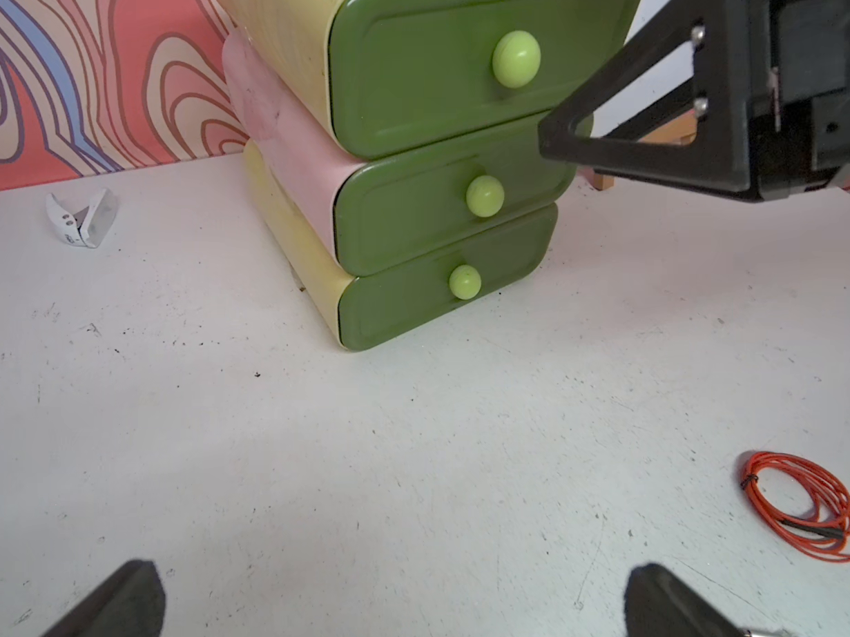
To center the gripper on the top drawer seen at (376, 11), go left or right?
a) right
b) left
b)
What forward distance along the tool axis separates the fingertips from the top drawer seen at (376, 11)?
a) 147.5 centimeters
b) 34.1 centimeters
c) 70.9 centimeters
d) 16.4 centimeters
d)
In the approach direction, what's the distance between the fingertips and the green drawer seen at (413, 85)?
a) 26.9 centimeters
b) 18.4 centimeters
b)
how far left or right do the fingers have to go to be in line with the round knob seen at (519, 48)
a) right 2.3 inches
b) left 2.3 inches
a)
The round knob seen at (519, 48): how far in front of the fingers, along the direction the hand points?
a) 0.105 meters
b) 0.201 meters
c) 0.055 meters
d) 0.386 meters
b)
